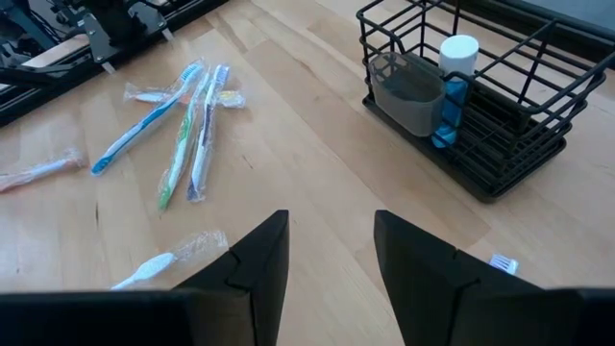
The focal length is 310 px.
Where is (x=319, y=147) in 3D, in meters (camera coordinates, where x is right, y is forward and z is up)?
(0.013, 0.308, 0.022)

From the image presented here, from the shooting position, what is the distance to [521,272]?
0.678ft

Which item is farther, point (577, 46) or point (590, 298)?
point (577, 46)

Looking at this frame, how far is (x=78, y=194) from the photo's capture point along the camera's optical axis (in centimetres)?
35.4

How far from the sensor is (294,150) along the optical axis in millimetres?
313

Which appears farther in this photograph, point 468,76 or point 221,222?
point 221,222

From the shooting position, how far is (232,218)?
28.6cm

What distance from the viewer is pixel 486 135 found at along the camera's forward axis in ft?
0.839

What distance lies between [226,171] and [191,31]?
12.33 inches

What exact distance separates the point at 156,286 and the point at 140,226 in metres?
0.070

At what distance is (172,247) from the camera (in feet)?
0.933

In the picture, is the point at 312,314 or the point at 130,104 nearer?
the point at 312,314

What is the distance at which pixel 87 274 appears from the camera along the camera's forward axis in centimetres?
29.0

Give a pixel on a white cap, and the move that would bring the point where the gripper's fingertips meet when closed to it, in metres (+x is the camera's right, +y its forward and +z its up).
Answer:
(459, 53), offset (0.085, 0.083, 0.091)

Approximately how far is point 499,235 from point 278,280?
0.670 ft

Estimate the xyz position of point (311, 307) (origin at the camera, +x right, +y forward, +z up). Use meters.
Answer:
(0.004, 0.227, -0.100)

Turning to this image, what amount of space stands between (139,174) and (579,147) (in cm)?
41.6

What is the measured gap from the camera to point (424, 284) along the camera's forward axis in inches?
2.84
